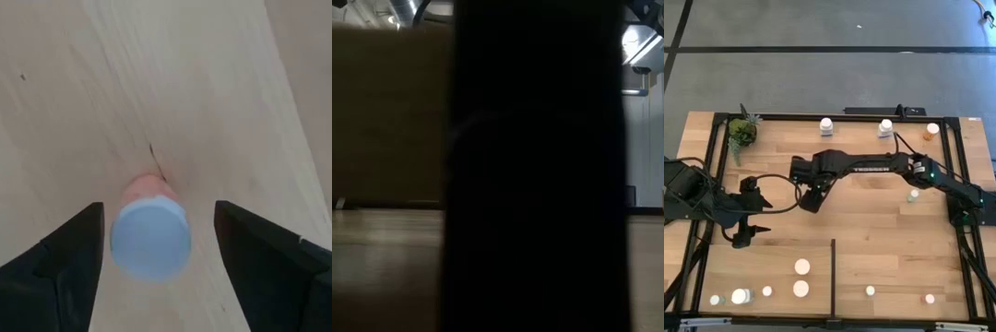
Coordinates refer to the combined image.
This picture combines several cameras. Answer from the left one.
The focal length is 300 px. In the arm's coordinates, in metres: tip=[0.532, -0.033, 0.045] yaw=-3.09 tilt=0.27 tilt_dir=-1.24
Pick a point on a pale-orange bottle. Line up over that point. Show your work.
Pale-orange bottle: at (149, 235)
Going straight down, the gripper lands at: (163, 211)
Error right in the picture ≈ -0.005 m
Error up in the picture ≈ -0.004 m
Picture right, in the arm's axes = (cos(yaw), sin(yaw)) = (cos(-3.09), sin(-3.09)) = (-0.999, -0.052)
Picture up, in the arm's axes = (-sin(yaw), cos(yaw)) = (0.052, -0.999)
Move = error right × picture right + error up × picture up = -0.005 × (-0.999, -0.052) + (-0.004) × (0.052, -0.999) = (0.005, 0.004) m
New position = tip + move = (0.532, -0.033) + (0.005, 0.004) = (0.537, -0.029) m
Distance to move = √(0.005² + 0.004²) = 0.006 m
Lined up already (within 0.02 m)? 0.006 < 0.02, so yes
